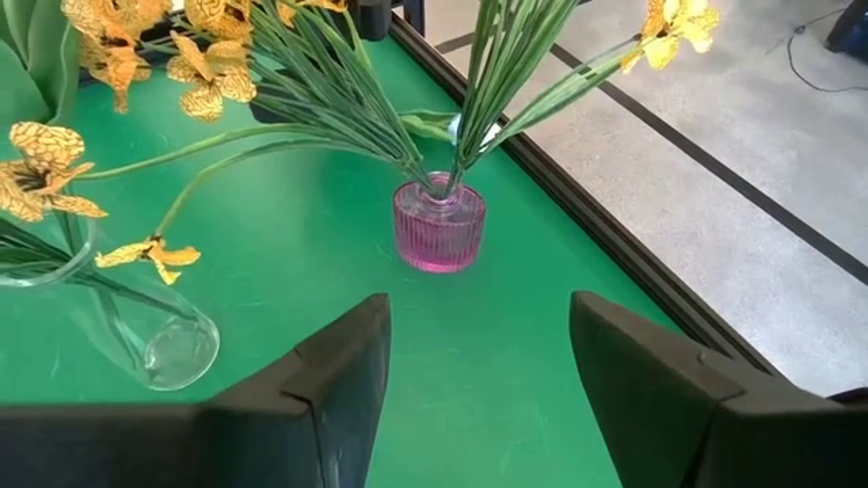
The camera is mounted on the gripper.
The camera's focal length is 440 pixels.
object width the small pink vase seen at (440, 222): 3 inches
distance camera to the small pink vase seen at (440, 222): 13 inches
